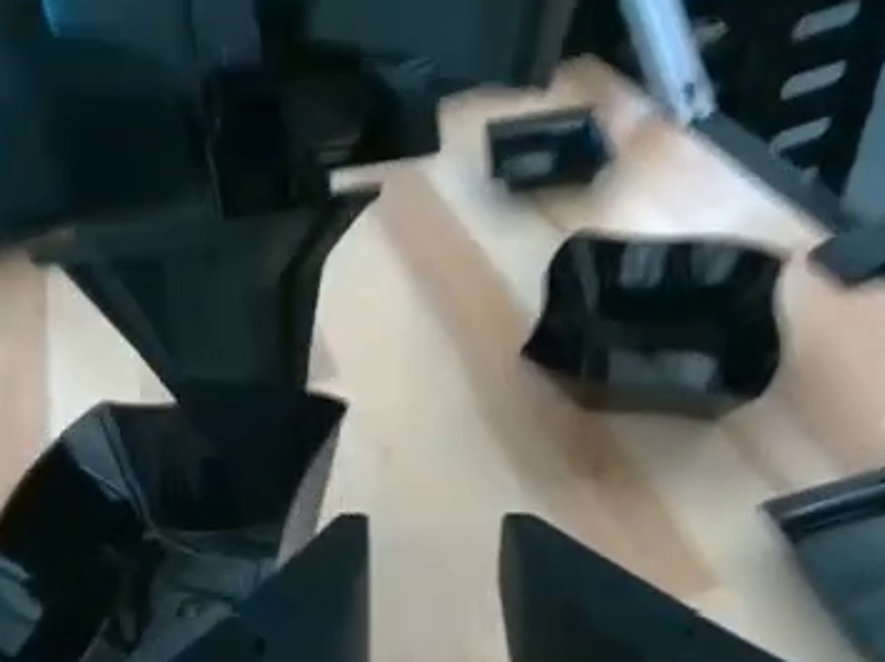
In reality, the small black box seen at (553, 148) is 6.0 centimetres wide.
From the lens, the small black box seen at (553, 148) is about 43.0 centimetres away.
